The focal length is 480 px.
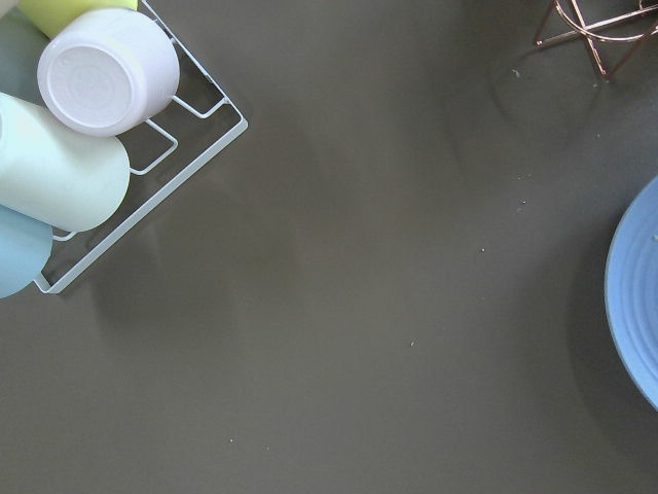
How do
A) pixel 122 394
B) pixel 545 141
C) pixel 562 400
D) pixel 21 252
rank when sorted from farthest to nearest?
pixel 122 394 → pixel 545 141 → pixel 562 400 → pixel 21 252

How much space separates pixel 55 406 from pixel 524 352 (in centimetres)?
39.0

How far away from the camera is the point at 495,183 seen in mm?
378

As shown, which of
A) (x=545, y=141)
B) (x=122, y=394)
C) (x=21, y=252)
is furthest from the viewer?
(x=122, y=394)

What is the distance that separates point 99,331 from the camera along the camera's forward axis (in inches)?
16.21

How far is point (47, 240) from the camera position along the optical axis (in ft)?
1.099

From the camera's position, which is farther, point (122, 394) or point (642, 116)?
point (122, 394)

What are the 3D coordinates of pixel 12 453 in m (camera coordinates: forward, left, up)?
(0.410, 0.273, -0.176)

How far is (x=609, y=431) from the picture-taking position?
0.345 m

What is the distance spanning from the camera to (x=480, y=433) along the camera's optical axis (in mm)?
357

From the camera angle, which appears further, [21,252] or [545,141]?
[545,141]

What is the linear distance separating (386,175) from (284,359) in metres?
0.171

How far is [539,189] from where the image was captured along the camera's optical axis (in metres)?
0.373

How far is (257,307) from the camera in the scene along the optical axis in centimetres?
39.4

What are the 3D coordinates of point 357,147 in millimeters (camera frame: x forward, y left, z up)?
(398, -23, 85)

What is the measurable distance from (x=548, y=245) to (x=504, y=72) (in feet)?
0.474

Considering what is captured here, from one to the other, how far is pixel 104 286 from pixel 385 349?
0.247 metres

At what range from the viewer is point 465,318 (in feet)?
1.211

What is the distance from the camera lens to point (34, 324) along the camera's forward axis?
0.421 m

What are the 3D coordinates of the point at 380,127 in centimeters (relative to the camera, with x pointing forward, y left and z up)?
(39.7, -4.3, 10.2)

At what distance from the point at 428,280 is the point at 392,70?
178 millimetres

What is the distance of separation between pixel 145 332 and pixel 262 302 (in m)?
0.105

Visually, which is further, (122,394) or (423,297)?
(122,394)
